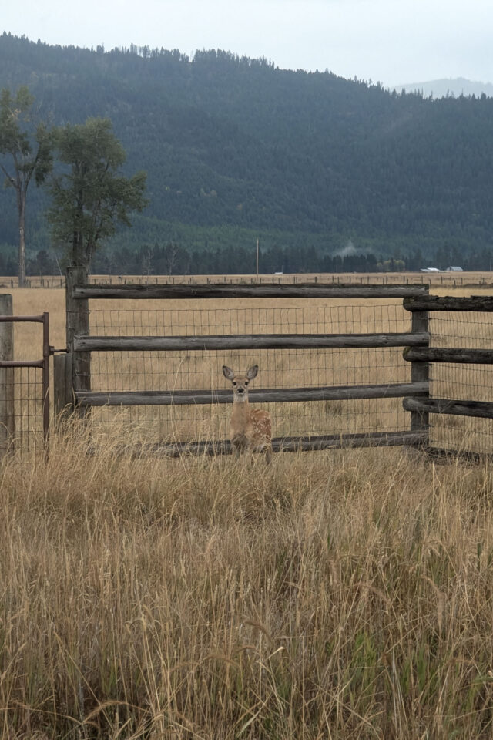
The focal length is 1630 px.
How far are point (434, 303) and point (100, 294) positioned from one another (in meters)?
3.18

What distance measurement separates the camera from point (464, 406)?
48.9 ft

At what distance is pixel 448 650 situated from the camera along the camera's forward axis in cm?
596

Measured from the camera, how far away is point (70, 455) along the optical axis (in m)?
11.7

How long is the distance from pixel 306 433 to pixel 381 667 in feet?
37.0

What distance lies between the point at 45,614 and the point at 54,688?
84 cm

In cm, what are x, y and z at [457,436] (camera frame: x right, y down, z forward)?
(233, 74, 1802)

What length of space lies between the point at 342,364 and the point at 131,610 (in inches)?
896

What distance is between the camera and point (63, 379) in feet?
48.0

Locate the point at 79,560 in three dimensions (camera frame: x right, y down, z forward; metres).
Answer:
(-0.80, 0.92, 7.84)

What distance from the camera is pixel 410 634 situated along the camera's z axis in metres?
6.18

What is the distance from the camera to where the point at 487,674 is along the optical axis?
18.7 feet

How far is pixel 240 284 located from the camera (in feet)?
49.3

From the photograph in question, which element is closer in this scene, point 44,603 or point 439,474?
point 44,603

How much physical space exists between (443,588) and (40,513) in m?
3.30

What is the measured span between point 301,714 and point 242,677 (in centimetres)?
31

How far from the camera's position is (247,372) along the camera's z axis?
1417 centimetres

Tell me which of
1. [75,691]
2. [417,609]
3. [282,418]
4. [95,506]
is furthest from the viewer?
[282,418]

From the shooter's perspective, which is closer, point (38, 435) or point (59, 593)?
point (59, 593)

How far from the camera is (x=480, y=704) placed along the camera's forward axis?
5.61 meters

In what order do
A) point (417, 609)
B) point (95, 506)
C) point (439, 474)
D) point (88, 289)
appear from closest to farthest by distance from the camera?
1. point (417, 609)
2. point (95, 506)
3. point (439, 474)
4. point (88, 289)

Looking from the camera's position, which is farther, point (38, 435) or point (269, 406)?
point (269, 406)

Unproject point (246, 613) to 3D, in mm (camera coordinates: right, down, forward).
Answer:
(-2, 967, 6473)
